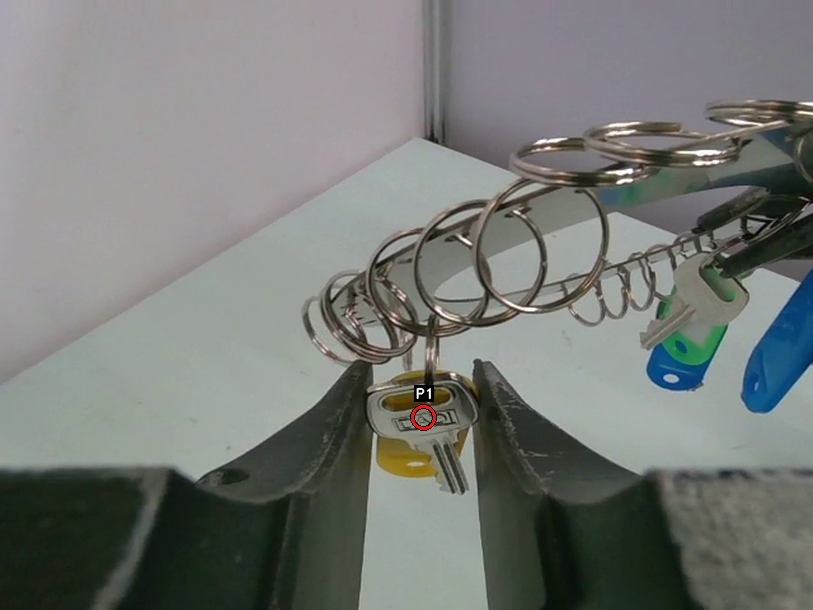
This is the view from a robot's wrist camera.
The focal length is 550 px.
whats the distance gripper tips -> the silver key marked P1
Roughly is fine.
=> 1 in.
